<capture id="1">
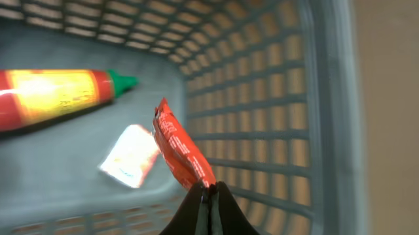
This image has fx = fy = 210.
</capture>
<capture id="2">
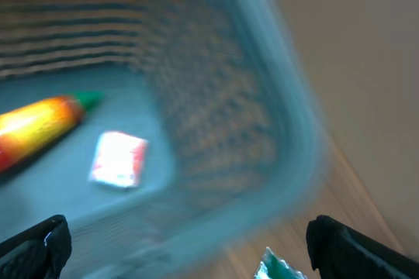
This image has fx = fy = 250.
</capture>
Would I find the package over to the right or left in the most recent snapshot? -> Left.
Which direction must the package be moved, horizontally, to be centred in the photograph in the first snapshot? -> Right.
